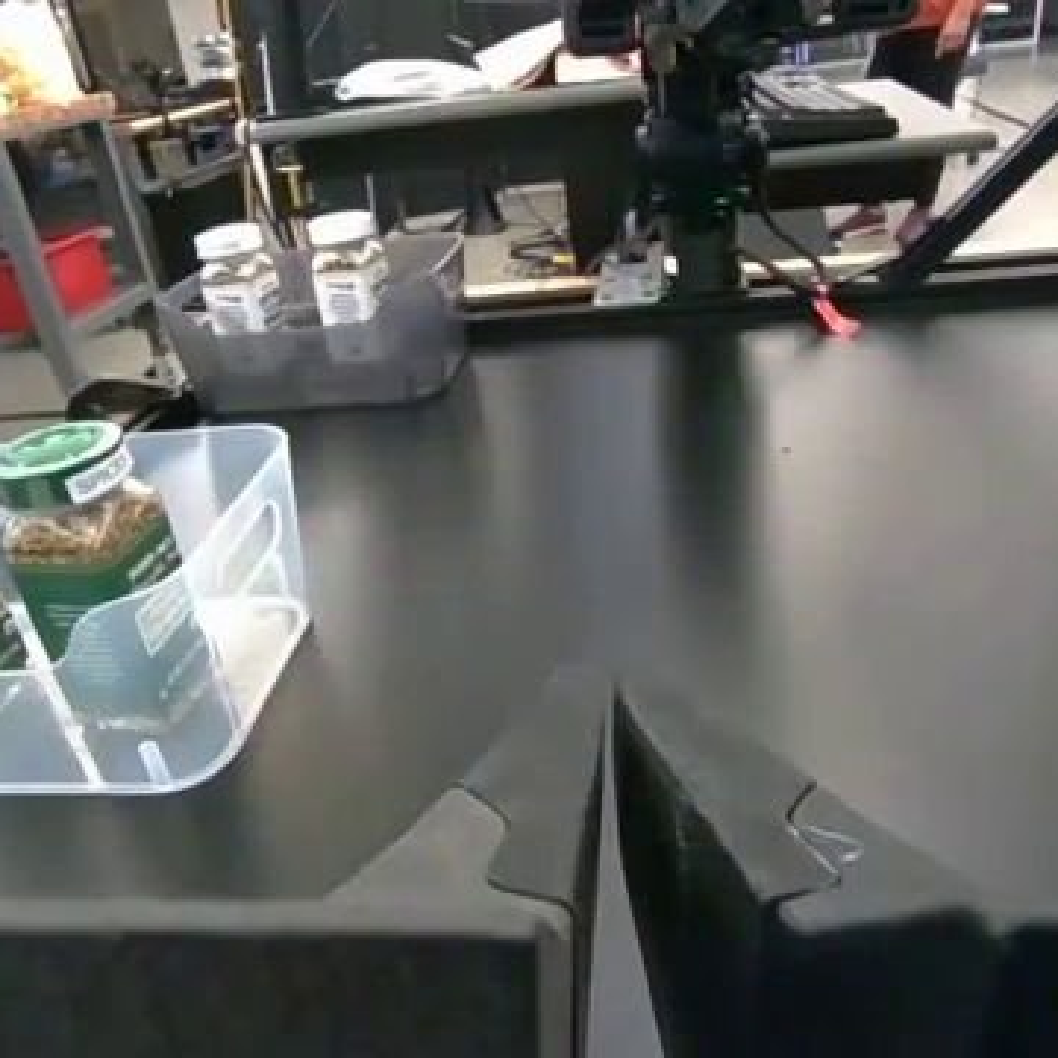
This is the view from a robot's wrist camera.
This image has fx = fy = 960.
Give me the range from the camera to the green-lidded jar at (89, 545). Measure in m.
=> about 0.313 m
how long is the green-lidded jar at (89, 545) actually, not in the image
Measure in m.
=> about 0.106 m
